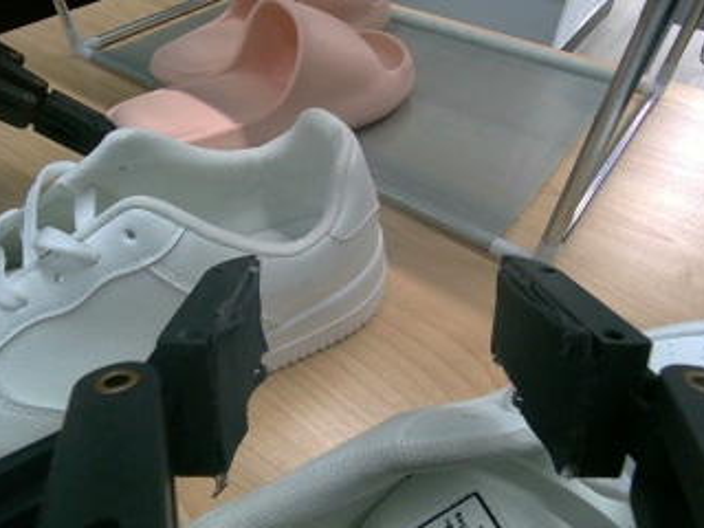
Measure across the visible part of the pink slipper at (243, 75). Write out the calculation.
True span: about 20.7 cm
Edge pixels: (142, 94), (404, 46)
Apparent span = sqrt((404 - 142)^2 + (94 - 46)^2) = 266 px
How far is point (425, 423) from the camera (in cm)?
11.7
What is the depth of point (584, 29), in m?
1.877
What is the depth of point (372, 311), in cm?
25.4
